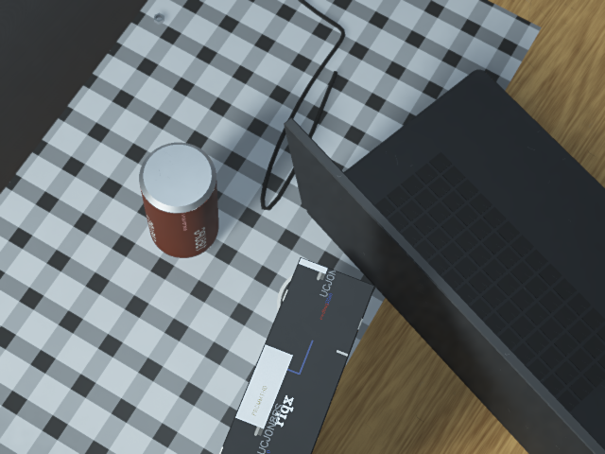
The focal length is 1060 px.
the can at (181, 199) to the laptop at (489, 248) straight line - 307 millimeters.
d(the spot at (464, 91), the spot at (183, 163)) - 325 millimeters.
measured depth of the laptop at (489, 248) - 1011 millimeters.
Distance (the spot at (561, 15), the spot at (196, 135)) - 411 millimeters.
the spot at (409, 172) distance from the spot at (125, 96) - 295 millimeters.
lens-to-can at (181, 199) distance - 895 millimeters.
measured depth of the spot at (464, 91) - 1074 millimeters.
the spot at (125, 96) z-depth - 1064 millimeters.
